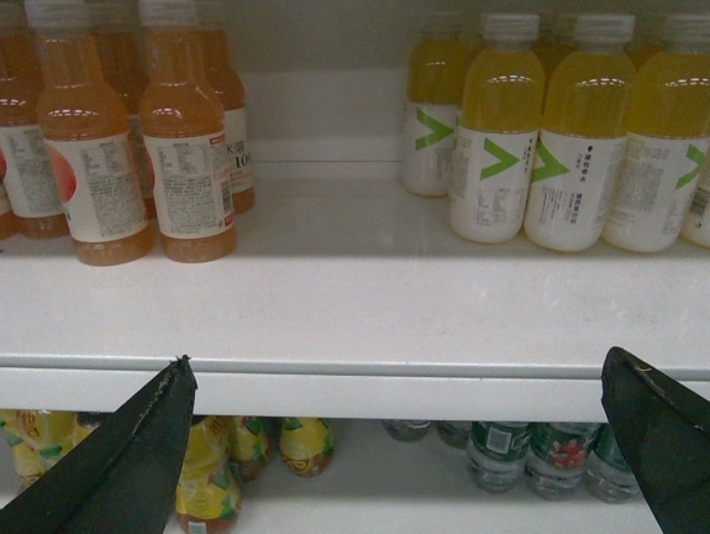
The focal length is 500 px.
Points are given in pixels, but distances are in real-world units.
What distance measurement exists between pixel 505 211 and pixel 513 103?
0.088 metres

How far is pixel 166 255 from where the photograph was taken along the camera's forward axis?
1.367 ft

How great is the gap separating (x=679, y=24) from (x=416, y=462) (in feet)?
1.652

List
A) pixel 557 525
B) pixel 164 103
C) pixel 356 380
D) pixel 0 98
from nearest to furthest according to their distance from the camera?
pixel 356 380 < pixel 164 103 < pixel 0 98 < pixel 557 525

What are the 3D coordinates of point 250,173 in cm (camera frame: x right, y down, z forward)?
(-10.7, -9.5, 50.7)

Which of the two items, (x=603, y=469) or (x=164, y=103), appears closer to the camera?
(x=164, y=103)

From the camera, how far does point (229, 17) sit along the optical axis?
1.678 ft

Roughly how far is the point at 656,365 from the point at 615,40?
0.231 metres

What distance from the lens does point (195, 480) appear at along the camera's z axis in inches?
17.83

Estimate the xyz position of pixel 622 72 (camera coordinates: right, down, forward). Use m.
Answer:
(0.197, -0.143, 0.365)

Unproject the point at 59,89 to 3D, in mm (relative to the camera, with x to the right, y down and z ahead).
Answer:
(-213, -128, 355)

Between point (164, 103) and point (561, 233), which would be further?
point (561, 233)

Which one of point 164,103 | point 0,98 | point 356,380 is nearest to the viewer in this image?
point 356,380

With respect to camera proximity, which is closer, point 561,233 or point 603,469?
point 561,233

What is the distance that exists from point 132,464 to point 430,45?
0.486 meters

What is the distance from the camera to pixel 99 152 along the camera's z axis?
1.201 feet

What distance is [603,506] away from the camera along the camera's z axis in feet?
1.806

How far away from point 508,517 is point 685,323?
1.035ft

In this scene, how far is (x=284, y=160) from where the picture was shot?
58.5cm

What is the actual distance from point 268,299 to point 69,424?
25.7 cm

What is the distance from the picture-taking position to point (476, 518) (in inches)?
21.27

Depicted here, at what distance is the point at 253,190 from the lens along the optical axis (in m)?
0.521

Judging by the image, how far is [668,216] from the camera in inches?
15.79
